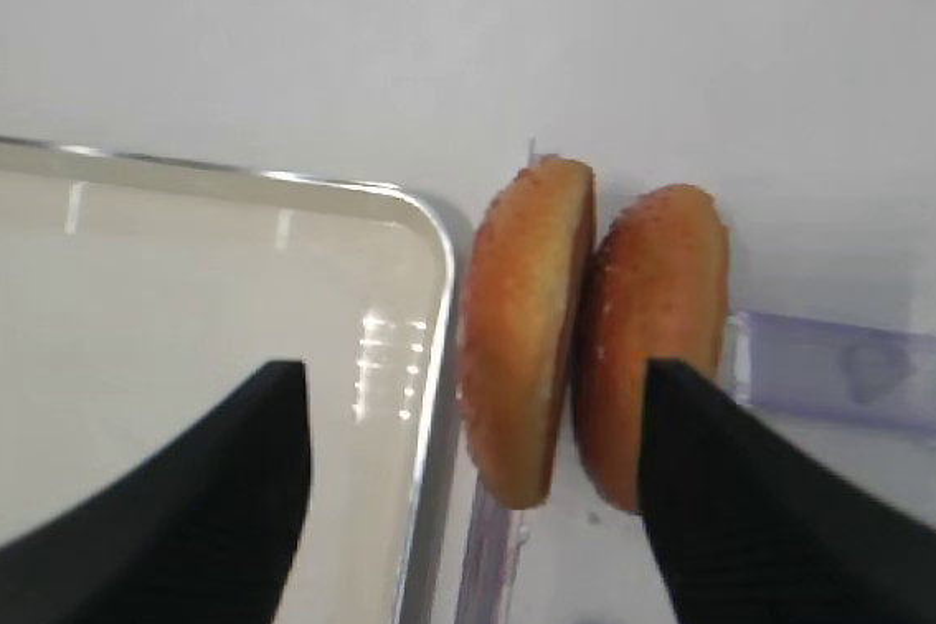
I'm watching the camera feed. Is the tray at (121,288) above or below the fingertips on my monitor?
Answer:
Above.
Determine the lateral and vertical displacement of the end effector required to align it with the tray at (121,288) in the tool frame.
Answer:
Left 134 millimetres; down 60 millimetres.
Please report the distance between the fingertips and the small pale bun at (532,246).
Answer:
66 millimetres.
